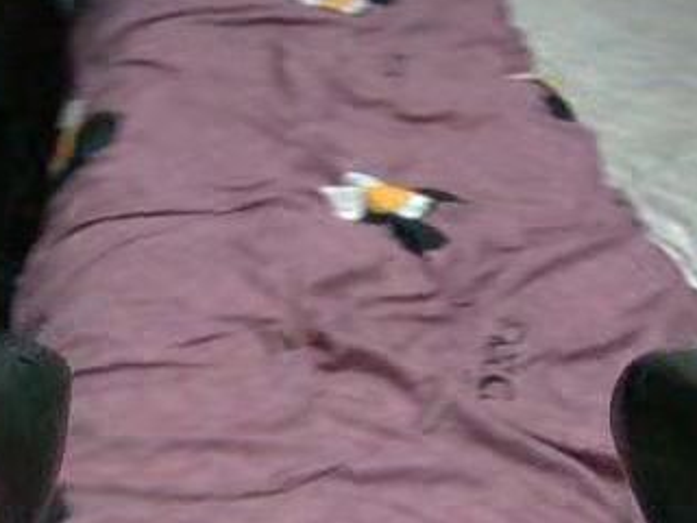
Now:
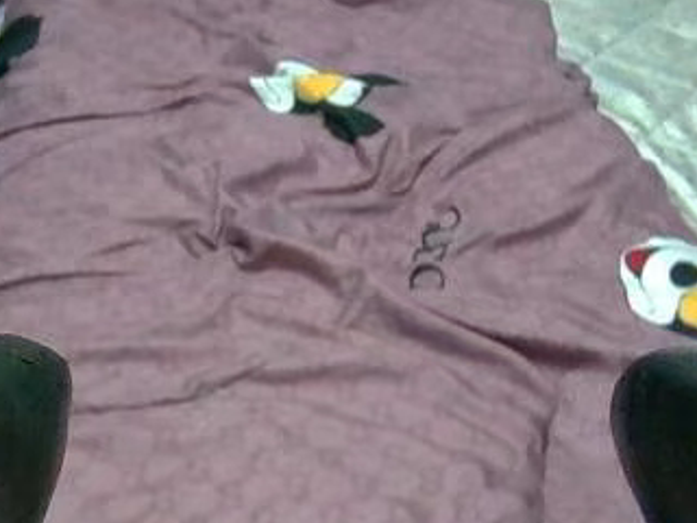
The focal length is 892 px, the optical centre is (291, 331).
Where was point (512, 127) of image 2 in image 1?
[570, 249]
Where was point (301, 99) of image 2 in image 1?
[372, 209]
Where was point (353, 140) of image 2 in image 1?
[420, 252]
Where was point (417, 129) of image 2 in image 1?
[480, 245]
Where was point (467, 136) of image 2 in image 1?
[528, 254]
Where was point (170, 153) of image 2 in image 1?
[249, 253]
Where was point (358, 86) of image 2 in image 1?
[425, 200]
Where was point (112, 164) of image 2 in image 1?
[193, 260]
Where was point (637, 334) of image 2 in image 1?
hidden
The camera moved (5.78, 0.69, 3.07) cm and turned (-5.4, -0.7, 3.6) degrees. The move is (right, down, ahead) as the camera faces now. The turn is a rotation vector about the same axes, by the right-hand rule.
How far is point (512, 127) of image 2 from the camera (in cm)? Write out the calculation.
In image 1: (570, 249)
Lens distortion: small
With the camera's turn undone = (570, 249) rotated by (5.4, 0.7, -3.6) degrees = (578, 145)
Shift in x = 578 - 512 = 66 px
Pixels from centre = 578 - 291 = 287 px
Depth = (focal length × move right - pixels from centre × move ahead) / shift = (892 × 5.78 - 287 × 3.07) / 66 = (5155.76 - 881.09) / 66 = 4274.67 / 66 = 64.8 cm
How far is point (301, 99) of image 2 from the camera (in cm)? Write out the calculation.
In image 1: (372, 209)
Lens distortion: small
With the camera's turn undone = (372, 209) rotated by (5.4, 0.7, -3.6) degrees = (374, 117)
Shift in x = 374 - 301 = 73 px
Pixels from centre = 374 - 291 = 83 px
Depth = (focal length × move right - pixels from centre × move ahead) / shift = (892 × 5.78 - 83 × 3.07) / 73 = (5155.76 - 254.81) / 73 = 4900.95 / 73 = 67.1 cm
